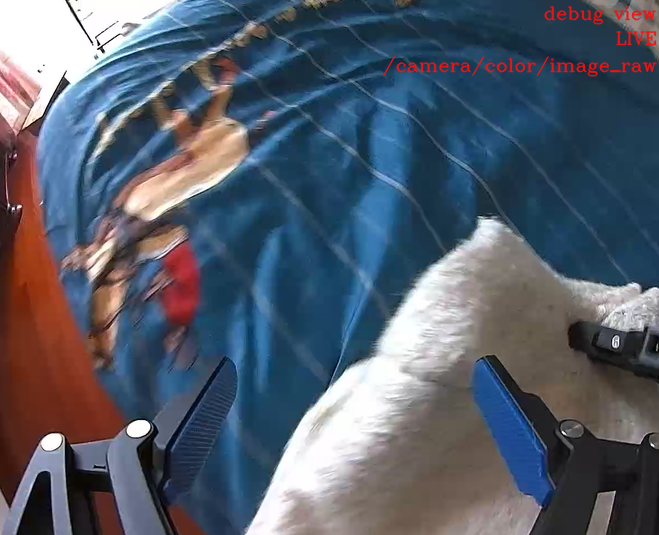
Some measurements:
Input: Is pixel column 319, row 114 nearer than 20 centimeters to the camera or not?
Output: nope
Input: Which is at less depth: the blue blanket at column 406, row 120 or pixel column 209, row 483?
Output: pixel column 209, row 483
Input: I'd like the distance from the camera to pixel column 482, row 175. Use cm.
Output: approx. 24.7 centimeters
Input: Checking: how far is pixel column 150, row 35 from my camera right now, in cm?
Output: approx. 34.1 centimeters
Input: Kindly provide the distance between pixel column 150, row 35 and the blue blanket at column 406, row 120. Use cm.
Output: approx. 37.8 centimeters
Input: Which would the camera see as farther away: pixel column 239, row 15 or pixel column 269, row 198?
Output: pixel column 239, row 15
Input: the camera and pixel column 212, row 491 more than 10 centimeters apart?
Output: yep
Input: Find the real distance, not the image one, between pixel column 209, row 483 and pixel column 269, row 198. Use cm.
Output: approx. 22.0 centimeters
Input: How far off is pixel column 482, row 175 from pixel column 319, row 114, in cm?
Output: approx. 15.0 centimeters
